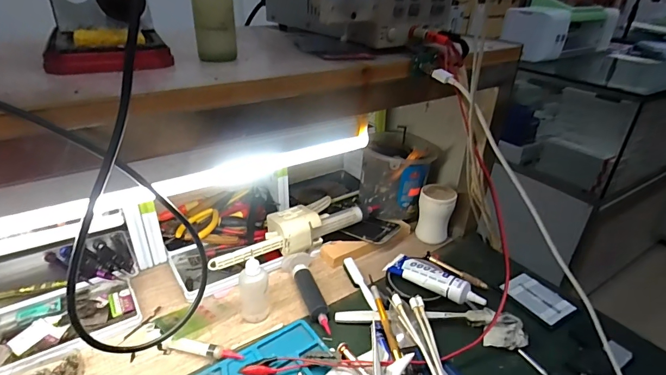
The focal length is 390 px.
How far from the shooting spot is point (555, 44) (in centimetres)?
113.5

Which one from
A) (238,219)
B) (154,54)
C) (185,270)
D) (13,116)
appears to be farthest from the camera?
(238,219)

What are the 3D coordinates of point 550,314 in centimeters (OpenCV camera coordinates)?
(27.3, 16.0, 49.0)

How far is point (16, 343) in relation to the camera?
0.436 m

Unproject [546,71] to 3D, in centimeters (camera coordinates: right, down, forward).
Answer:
(66.0, -35.8, 120.6)

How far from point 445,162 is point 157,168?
48.5cm

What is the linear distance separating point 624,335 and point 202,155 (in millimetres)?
516

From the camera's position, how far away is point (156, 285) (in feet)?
1.739

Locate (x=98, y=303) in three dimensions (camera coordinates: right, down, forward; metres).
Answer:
(-0.294, 0.146, 0.490)

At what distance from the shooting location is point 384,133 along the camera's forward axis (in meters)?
0.682

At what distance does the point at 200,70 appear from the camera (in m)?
0.362

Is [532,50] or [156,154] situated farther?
[532,50]

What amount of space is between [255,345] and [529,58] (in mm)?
1110

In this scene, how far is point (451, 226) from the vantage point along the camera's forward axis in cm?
63.8

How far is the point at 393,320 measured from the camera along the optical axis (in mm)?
473

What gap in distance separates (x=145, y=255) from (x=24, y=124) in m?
0.342

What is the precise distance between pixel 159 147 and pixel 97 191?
2.87 inches

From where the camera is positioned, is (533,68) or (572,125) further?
(533,68)

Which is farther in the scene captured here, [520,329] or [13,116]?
[520,329]

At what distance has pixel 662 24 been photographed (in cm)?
171.3

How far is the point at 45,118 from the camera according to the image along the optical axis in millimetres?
240

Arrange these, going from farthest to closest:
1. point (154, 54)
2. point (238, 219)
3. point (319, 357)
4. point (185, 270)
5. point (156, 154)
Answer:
point (238, 219), point (185, 270), point (319, 357), point (154, 54), point (156, 154)

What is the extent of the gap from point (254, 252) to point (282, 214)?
0.077 meters
